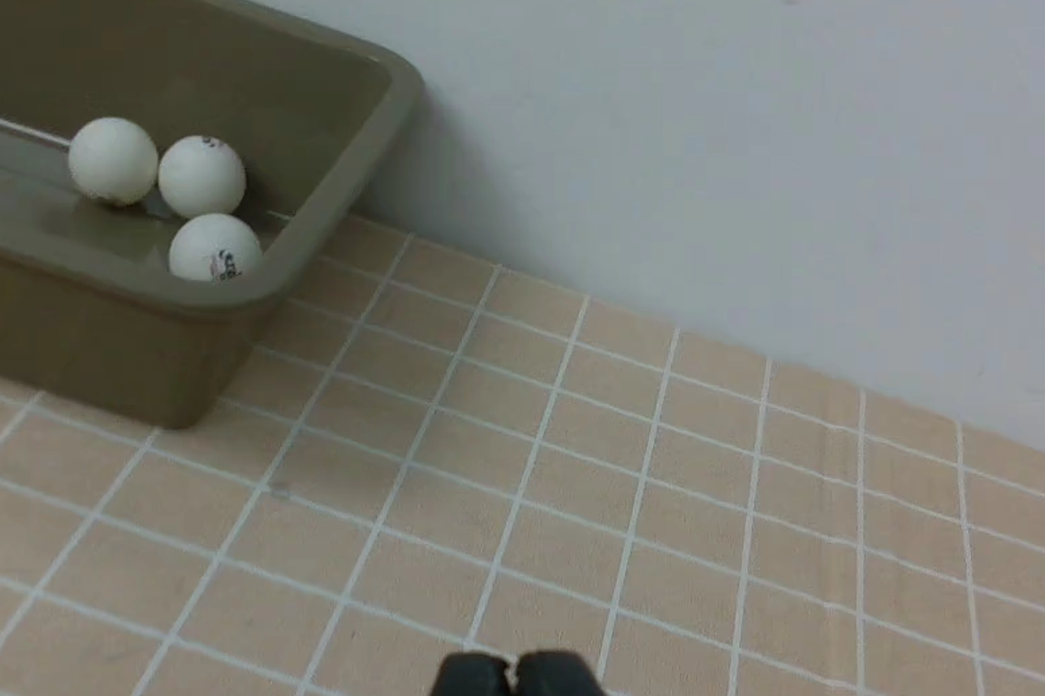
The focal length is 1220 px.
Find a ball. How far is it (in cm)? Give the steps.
Pixel: (115, 156)
Edge pixels: (105, 201), (121, 119)
Size in pixels = √((121 - 105)² + (201 - 119)²) = 84 px
Physical size ≈ 3.9 cm
Distance from the camera = focal length · physical size / size in pixels = 1220 · 3.9 / 84 = 56.6 cm
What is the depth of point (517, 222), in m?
0.618
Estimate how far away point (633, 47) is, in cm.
54.7
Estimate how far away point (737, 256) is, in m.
0.593
